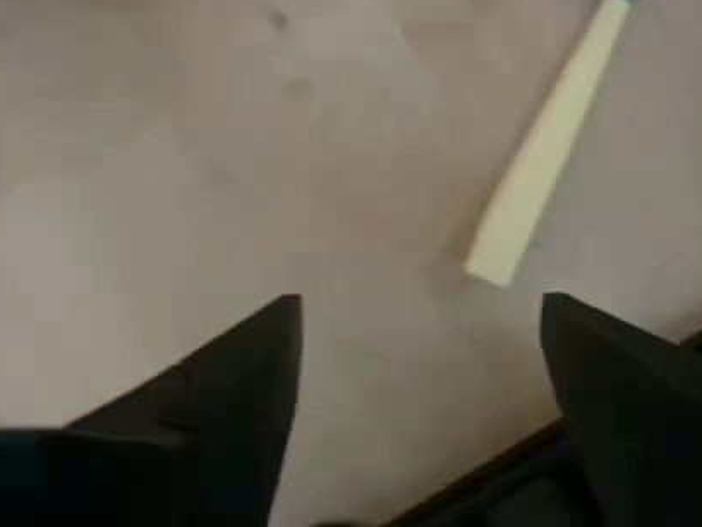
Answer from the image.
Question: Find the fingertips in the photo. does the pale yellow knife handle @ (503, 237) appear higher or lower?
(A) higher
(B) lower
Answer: A

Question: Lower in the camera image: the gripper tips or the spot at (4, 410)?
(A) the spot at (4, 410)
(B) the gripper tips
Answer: A

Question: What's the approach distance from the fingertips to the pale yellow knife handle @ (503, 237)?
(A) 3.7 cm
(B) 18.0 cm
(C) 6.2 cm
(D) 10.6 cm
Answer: D

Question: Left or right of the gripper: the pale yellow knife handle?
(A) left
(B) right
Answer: B

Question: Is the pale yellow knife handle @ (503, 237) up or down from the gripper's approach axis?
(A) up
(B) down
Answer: B

